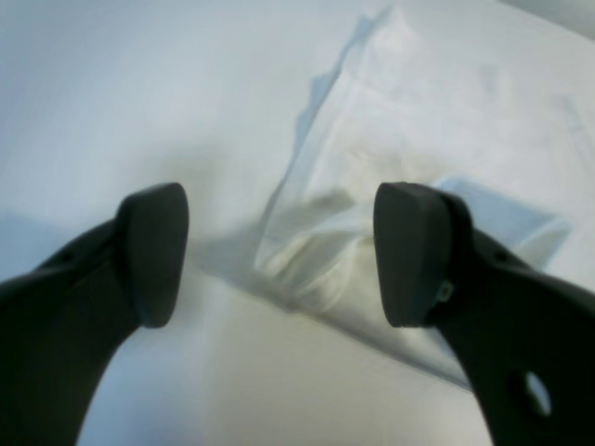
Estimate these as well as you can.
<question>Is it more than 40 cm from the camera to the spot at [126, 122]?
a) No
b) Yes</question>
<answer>a) No</answer>
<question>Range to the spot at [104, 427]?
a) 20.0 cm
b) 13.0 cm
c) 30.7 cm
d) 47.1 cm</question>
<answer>b) 13.0 cm</answer>
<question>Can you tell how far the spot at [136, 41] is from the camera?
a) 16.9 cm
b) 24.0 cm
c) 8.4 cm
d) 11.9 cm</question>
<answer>b) 24.0 cm</answer>
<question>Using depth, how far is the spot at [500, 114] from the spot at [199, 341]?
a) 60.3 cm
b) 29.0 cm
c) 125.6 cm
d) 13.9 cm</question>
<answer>b) 29.0 cm</answer>
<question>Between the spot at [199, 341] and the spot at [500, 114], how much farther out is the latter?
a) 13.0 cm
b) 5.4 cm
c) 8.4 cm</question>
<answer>a) 13.0 cm</answer>
